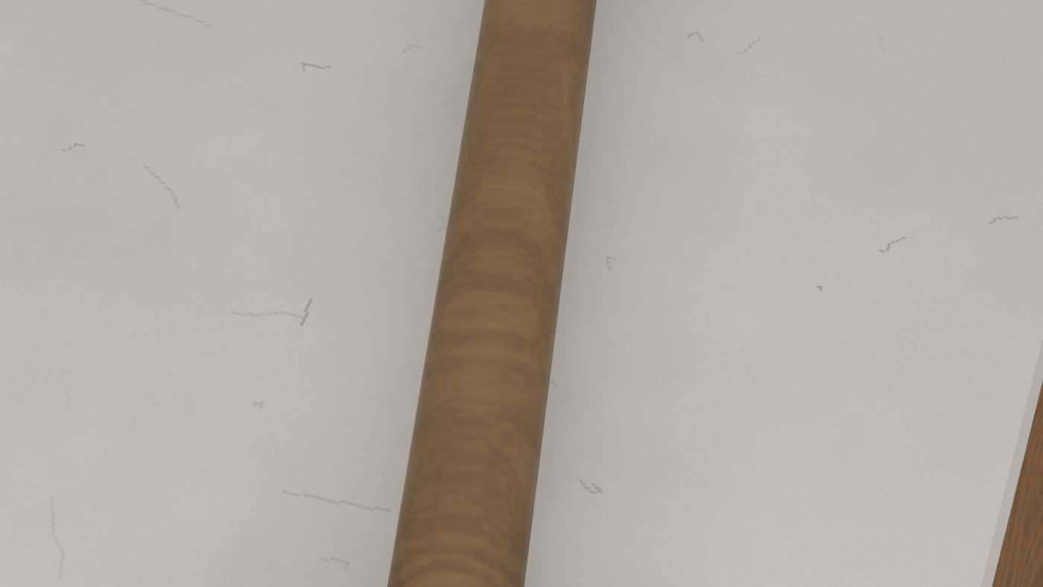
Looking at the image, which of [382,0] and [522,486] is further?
[382,0]

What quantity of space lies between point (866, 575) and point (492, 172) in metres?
0.112

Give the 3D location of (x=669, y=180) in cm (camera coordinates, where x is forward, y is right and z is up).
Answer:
(57.1, 3.2, 2.5)

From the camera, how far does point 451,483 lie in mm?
482

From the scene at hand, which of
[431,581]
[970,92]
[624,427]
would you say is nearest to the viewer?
[431,581]

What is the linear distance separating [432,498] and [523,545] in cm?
1.9

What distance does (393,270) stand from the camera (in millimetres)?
552

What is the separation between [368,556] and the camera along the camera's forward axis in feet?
1.649

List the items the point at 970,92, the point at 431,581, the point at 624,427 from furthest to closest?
the point at 970,92, the point at 624,427, the point at 431,581

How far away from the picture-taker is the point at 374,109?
0.585 m

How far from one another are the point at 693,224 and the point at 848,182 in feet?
0.119

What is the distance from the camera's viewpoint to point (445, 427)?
493 millimetres

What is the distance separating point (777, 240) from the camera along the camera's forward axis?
0.559m

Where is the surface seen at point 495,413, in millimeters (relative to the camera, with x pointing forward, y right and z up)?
(494, -5, -23)

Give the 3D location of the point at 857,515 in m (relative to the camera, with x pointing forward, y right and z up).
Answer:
(0.510, 0.065, -0.043)

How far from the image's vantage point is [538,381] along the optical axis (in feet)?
1.663

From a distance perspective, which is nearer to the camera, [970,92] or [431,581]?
[431,581]

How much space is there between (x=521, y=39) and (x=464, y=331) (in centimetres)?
8.4

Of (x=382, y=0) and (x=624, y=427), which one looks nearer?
(x=624, y=427)

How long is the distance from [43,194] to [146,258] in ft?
0.100

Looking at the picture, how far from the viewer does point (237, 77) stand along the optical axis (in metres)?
0.592

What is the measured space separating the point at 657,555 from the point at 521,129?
0.097m

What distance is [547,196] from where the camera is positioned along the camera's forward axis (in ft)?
1.758
